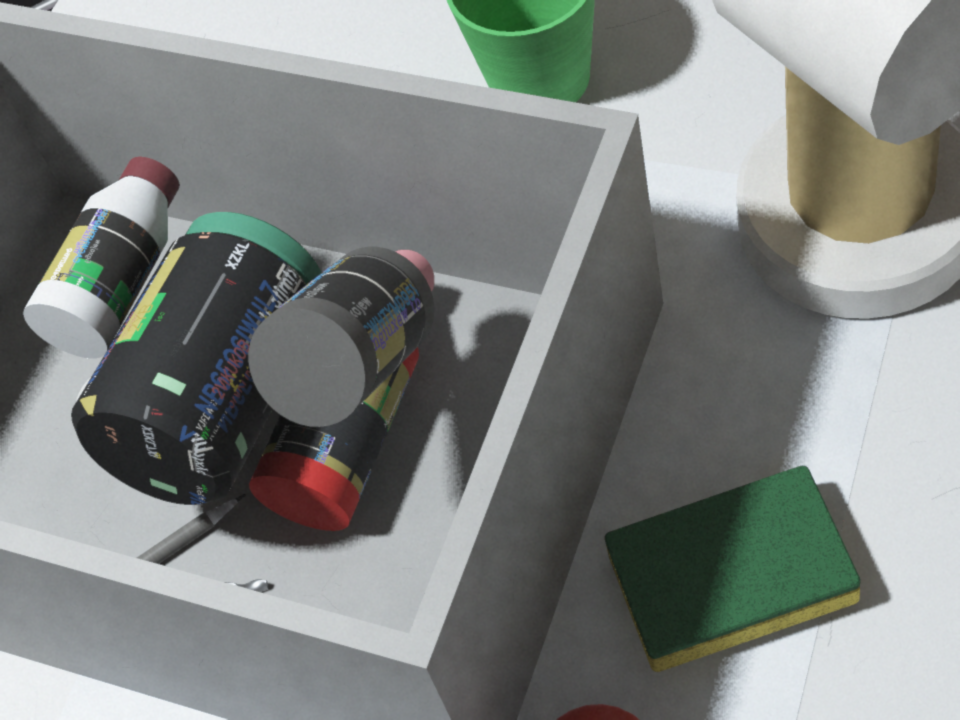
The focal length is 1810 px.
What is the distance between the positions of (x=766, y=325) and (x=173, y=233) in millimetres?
366

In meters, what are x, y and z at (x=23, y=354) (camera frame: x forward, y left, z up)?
(1.076, 0.272, 0.003)

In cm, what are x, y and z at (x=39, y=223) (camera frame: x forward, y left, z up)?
(111.6, 27.2, 8.4)

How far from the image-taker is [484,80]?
113.6 cm

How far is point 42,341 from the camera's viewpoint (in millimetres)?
1079

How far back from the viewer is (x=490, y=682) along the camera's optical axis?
84.8cm

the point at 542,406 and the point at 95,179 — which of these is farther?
the point at 95,179

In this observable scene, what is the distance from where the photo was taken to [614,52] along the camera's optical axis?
1131 mm

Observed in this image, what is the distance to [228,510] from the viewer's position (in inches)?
39.06

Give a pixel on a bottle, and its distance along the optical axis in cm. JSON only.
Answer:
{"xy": [343, 334], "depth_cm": 84.1}

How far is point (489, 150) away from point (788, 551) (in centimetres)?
25.5

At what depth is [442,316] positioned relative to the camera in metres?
1.043

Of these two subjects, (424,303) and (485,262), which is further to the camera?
(485,262)

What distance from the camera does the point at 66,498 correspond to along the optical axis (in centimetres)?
101.9

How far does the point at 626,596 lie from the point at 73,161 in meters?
0.440

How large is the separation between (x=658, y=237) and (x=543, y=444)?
243 millimetres

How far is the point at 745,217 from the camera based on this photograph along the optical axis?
1009mm
